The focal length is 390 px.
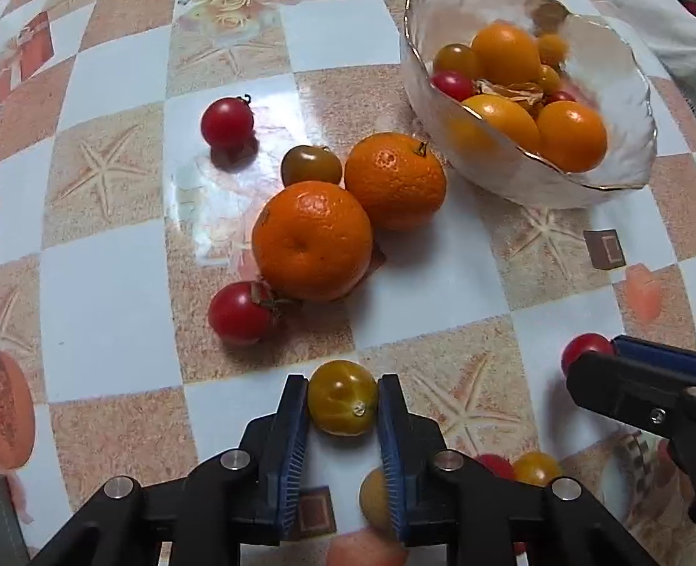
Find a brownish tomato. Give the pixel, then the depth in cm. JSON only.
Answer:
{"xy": [310, 164], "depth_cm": 13.2}

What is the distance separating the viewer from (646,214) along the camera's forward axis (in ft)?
0.55

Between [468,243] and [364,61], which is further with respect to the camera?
[364,61]

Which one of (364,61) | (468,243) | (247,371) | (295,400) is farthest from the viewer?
(364,61)

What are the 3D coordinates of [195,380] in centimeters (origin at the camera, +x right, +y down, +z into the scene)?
(-5.4, 3.5, 12.8)

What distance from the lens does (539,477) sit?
112 millimetres

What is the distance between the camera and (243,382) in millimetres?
130

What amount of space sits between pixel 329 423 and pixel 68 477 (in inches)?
4.39

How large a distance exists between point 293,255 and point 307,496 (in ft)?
0.28

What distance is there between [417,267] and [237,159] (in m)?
0.09

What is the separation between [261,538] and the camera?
0.07m

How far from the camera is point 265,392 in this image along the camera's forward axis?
130 mm

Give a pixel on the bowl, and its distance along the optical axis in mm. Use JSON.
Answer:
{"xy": [622, 160], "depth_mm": 140}

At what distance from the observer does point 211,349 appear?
0.13m

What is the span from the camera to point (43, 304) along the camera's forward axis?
0.418 ft

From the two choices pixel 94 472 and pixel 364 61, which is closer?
pixel 94 472

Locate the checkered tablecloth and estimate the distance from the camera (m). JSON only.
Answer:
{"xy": [102, 298], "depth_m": 0.131}

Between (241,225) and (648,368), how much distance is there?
14.9 cm

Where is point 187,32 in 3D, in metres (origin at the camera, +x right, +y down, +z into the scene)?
(-0.090, -0.141, 0.171)

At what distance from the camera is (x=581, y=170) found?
0.14 m

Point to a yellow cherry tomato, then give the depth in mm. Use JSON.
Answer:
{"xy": [342, 398], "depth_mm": 118}
